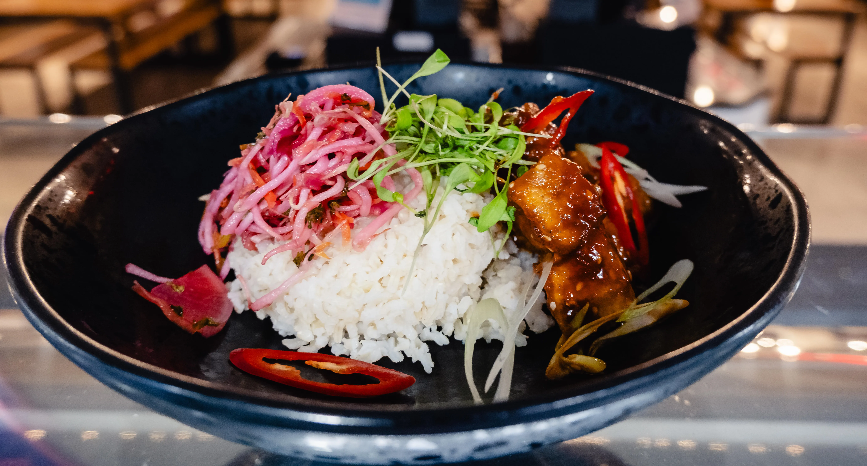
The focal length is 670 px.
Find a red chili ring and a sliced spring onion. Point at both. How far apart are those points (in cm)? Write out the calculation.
Red chili ring: at (321, 362), depth ~ 19.2 cm
Sliced spring onion: at (627, 316), depth ~ 19.4 cm
Difference in the image plane ~ 9.0 cm
Depth difference = 19.4 - 19.2 = 0.2 cm
Distance = sqrt(difference in the image plane**2 + depth difference**2) = sqrt(9.0**2 + 0.2**2) = 9.0 cm
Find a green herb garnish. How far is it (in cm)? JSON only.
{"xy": [447, 148], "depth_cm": 22.1}
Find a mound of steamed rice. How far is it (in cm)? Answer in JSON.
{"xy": [378, 284], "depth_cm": 21.1}
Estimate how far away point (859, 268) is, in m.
0.237
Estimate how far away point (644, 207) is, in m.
0.229
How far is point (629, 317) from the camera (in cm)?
19.3
